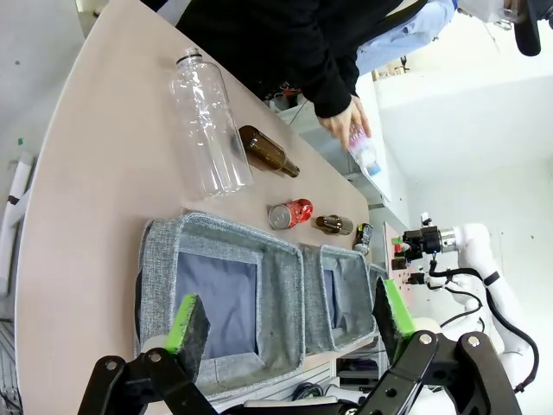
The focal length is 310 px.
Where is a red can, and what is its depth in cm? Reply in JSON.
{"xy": [290, 213], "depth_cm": 60.7}
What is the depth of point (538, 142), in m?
2.242
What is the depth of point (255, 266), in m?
0.556
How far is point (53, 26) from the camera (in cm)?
87.1
